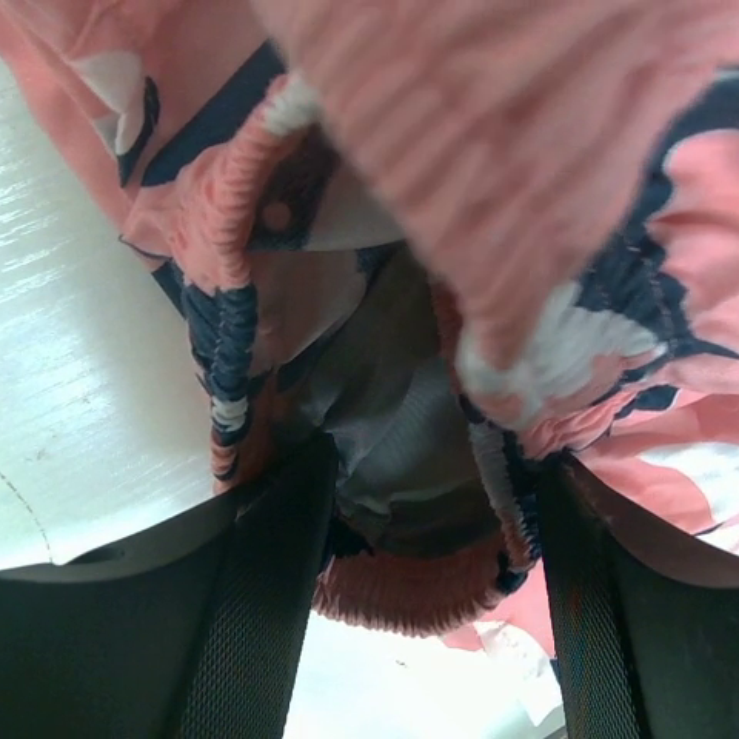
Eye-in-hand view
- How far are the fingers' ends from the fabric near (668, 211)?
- Estimated at 8.0 centimetres.
